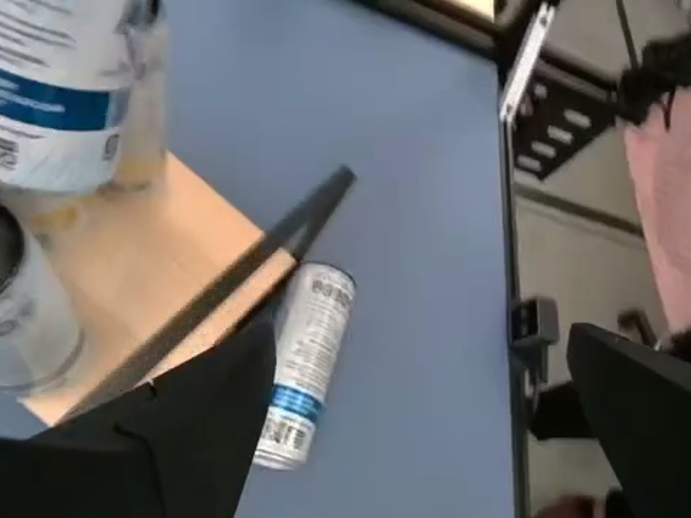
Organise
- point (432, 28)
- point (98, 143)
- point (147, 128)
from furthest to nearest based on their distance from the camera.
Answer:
point (432, 28) > point (147, 128) > point (98, 143)

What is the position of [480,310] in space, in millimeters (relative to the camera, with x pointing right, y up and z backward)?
(150, -57, -507)

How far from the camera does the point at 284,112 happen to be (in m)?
0.51

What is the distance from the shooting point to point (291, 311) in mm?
381

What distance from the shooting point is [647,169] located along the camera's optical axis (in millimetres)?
1853

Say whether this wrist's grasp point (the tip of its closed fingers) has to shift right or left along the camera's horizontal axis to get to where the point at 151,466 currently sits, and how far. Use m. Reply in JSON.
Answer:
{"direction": "left", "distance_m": 0.043}

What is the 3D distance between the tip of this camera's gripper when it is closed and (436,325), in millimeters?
383

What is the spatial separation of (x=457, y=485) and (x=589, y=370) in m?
0.38

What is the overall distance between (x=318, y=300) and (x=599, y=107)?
56.7 cm

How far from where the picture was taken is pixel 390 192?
52.7 cm

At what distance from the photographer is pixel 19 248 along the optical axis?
0.19m

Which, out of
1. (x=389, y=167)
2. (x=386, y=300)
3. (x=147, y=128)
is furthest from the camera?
(x=389, y=167)

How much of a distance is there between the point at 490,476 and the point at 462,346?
12.8cm

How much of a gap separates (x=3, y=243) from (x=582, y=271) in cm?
166.9

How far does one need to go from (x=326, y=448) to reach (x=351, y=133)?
1.111 ft

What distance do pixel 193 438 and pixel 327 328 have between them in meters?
0.30

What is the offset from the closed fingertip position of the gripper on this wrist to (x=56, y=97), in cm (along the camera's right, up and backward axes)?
(-13.3, 8.5, -8.6)

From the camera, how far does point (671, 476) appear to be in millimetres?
70

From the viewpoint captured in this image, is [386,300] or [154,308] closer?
[154,308]

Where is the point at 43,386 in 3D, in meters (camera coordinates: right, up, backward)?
(-0.183, -0.078, -0.295)

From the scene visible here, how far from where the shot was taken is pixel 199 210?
15.47 inches

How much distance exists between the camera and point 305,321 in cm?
37.1

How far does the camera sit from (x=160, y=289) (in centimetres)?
35.7

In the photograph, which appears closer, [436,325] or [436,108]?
[436,325]

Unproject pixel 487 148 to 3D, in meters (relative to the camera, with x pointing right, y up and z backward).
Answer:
(0.192, 0.148, -0.617)

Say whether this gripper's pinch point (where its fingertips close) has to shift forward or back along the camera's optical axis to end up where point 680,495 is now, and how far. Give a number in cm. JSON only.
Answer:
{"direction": "back", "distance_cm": 4.0}

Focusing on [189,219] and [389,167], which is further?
[389,167]
